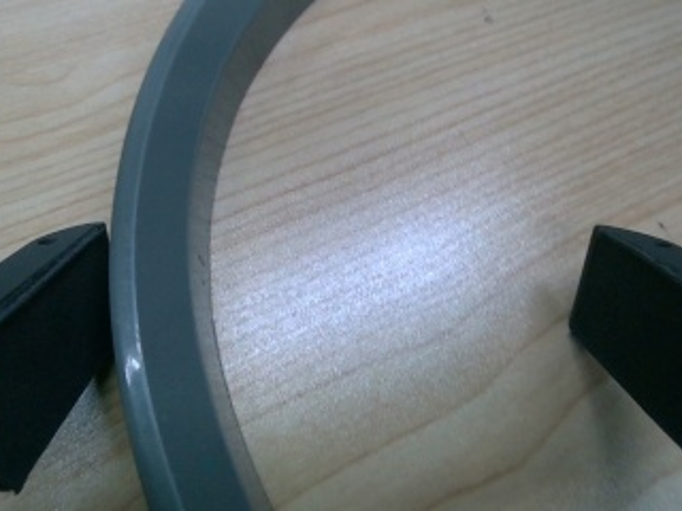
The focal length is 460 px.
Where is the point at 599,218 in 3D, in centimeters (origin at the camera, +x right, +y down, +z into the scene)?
(6.0, -0.9, 11.0)

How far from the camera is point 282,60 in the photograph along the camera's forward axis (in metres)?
0.121

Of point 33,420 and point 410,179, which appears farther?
point 410,179

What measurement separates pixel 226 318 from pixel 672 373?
0.252ft

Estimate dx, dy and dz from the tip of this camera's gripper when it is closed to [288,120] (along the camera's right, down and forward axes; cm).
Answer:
(-1.8, -3.5, 0.2)

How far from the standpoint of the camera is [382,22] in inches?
5.06

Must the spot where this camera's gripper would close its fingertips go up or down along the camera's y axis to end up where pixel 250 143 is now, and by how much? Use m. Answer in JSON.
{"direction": "up", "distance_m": 0.029}

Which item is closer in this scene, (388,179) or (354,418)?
(354,418)

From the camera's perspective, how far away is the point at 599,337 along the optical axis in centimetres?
8.3

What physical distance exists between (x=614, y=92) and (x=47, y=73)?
148mm

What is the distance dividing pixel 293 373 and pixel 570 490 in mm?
56

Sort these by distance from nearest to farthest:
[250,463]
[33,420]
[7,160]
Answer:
1. [33,420]
2. [250,463]
3. [7,160]

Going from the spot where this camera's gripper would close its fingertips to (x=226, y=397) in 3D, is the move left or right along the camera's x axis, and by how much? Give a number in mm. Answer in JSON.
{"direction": "left", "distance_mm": 26}

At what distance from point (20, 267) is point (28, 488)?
0.045 meters

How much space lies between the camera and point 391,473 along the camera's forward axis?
3.40 inches

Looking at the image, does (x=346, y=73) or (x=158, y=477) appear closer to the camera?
(x=158, y=477)

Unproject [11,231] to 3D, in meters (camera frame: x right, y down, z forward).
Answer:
(-0.073, -0.005, 0.099)

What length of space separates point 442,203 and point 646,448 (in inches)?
2.49

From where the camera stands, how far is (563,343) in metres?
0.098

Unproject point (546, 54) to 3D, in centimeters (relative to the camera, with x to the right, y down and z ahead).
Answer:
(5.6, -5.5, 12.8)

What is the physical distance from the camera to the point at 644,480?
0.292ft

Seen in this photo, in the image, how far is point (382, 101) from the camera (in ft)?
0.388

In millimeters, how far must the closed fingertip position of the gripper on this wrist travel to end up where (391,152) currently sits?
28

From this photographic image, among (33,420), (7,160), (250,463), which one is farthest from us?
(7,160)

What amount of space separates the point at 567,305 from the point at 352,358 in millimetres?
48

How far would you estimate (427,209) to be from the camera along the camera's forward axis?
108 mm

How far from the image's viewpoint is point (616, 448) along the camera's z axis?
3.58 inches
